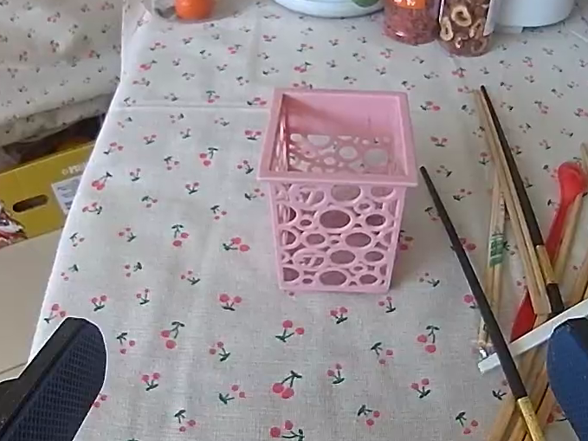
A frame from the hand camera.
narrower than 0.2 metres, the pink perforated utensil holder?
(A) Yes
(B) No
A
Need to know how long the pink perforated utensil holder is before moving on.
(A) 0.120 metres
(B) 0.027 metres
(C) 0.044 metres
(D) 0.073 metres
A
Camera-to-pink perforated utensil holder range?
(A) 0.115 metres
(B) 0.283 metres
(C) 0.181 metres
B
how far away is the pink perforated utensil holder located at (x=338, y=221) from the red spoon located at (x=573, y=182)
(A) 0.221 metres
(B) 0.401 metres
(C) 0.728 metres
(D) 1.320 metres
A
